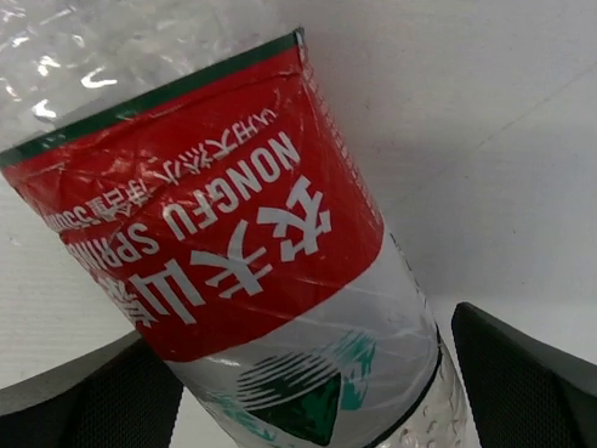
Where along the depth axis is the red label at (x=219, y=211), counting from the camera in inches? Return JSON.
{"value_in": 3.0}
Could you tell me whether the red label at (x=219, y=211) would fit into a gap 5 inches wide? Return JSON.
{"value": true}
